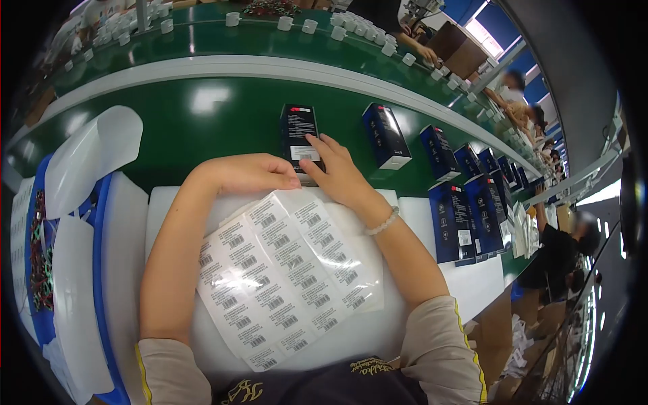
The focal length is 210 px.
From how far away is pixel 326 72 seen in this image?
524mm

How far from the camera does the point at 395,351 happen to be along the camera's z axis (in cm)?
27.5

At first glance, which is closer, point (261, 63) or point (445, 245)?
point (445, 245)

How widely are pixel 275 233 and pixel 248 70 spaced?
471 mm

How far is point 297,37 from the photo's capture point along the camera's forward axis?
66.7 cm

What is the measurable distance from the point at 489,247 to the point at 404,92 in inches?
23.33

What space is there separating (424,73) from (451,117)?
353mm

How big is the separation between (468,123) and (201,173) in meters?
1.130

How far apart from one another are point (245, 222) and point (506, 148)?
1.603 metres

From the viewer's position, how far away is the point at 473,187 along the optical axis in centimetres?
36.3

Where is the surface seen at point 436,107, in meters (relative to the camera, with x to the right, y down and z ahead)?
(0.503, -0.419, 0.723)

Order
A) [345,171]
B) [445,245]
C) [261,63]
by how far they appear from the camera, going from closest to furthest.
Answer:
[345,171] → [445,245] → [261,63]

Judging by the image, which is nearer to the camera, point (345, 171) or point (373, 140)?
point (345, 171)

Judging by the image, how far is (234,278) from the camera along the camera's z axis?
243 millimetres

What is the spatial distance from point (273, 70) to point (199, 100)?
0.835 m

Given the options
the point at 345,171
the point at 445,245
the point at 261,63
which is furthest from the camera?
the point at 261,63

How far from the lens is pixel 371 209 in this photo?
0.959ft

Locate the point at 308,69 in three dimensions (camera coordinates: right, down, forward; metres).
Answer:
(-0.032, -0.389, 0.504)

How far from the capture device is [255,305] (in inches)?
9.36

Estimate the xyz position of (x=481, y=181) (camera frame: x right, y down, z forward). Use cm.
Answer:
(34.9, -5.1, 34.6)

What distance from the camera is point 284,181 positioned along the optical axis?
26.5 cm

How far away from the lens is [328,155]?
329 mm
